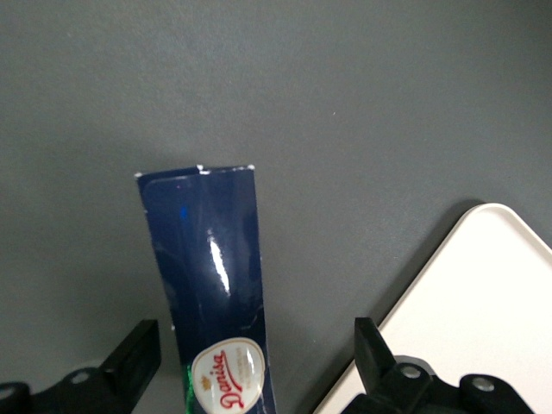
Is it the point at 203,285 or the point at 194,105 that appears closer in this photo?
the point at 203,285

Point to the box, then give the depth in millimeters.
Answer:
(212, 276), 125 millimeters

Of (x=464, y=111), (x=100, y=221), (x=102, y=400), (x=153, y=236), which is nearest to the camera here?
(x=102, y=400)

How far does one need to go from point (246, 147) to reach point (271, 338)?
13.5cm

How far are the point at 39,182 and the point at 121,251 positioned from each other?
0.206 feet

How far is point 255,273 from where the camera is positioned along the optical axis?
13.7 cm

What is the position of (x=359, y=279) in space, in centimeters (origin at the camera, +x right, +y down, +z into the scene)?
(6.2, 5.2, 25.7)

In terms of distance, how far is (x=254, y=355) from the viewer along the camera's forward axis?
0.134 metres

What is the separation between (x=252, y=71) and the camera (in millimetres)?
229

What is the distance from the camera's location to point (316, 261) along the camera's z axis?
250mm

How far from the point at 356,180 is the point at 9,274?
0.760 feet

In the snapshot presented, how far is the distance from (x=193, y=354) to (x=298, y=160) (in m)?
0.153

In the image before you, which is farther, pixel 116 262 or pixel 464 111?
pixel 464 111

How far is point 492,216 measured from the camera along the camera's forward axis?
10.64 inches

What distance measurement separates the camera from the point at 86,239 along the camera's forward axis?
19.8cm

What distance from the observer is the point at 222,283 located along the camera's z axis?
4.99 inches

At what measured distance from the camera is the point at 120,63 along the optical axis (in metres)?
0.208

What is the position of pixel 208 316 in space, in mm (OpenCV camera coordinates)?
(-27, 40, 126)
